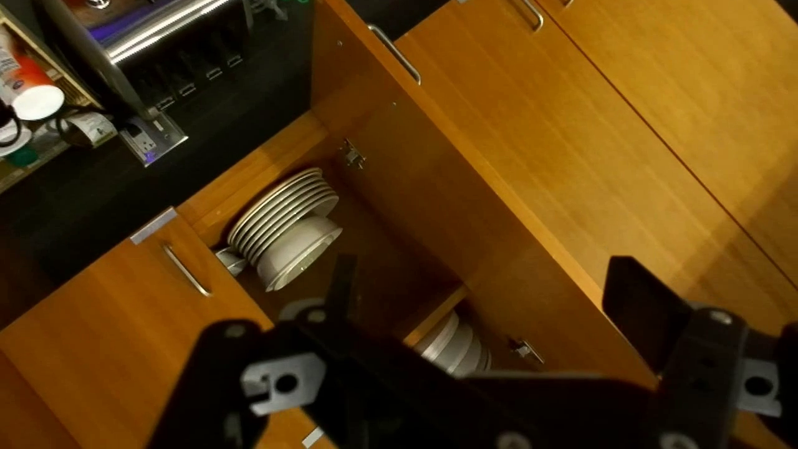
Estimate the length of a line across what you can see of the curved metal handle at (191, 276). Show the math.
Actual size: about 10.7 cm
Edges: (162, 244), (209, 296)
Size in pixels = sqrt((209 - 162)^2 + (296 - 244)^2) = 70 px
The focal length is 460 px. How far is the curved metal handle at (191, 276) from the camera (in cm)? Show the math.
Distance from the camera = focal length * actual size / size in pixels = 460 * 10.7 / 70 = 70.3 cm
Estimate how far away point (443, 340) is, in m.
0.826
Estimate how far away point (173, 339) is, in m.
0.703
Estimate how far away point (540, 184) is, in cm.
82.3
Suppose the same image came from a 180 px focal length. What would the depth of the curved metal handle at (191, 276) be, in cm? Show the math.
Distance from the camera = focal length * actual size / size in pixels = 180 * 10.7 / 70 = 27.5 cm
